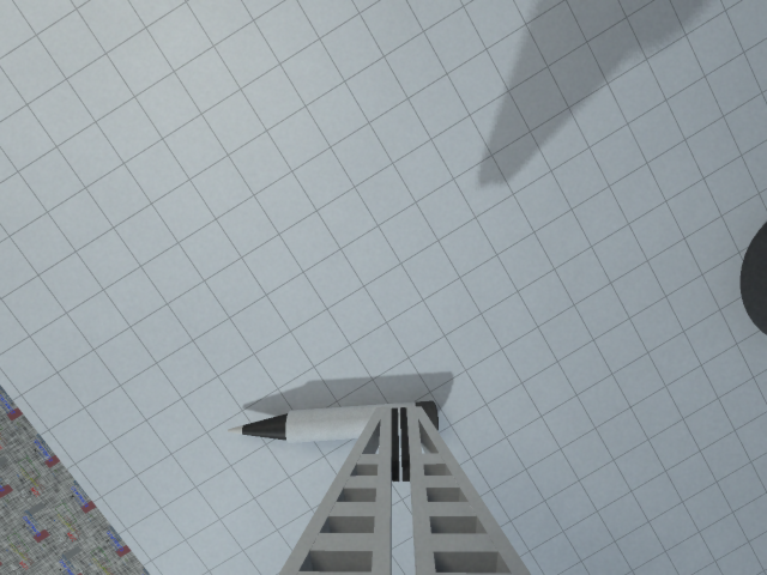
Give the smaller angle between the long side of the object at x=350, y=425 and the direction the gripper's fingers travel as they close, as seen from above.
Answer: 1 degree
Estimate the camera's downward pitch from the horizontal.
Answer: 84 degrees
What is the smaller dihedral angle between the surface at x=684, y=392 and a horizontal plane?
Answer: 0 degrees
